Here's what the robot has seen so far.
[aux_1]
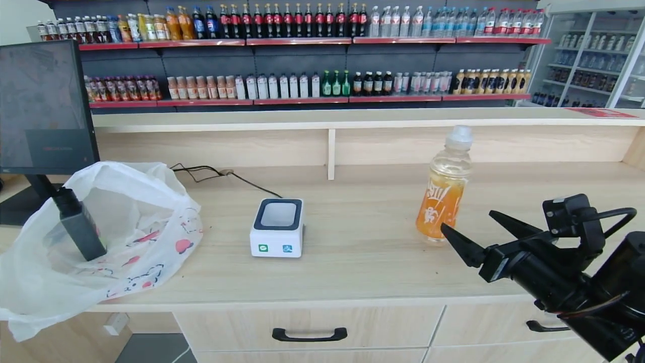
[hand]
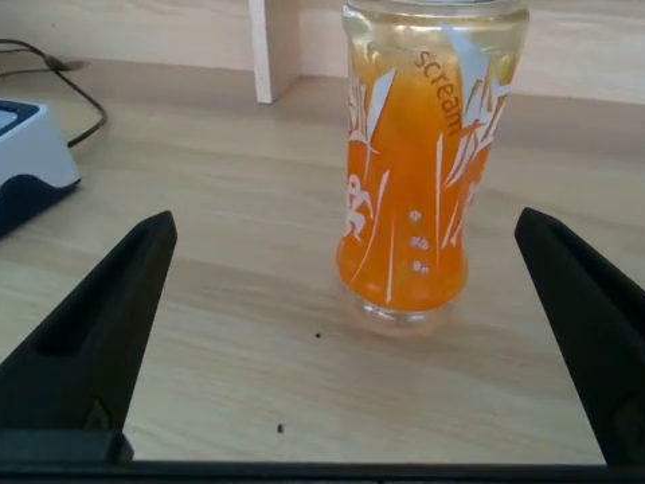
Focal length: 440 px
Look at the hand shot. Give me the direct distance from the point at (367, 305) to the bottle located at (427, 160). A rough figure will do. Somewhere around 10 centimeters.
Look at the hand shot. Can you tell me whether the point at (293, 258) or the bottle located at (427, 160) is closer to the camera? the bottle located at (427, 160)
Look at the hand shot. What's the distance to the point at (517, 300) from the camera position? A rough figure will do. About 25 centimeters from the camera.
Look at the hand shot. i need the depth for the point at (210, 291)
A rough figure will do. Around 27 centimeters.
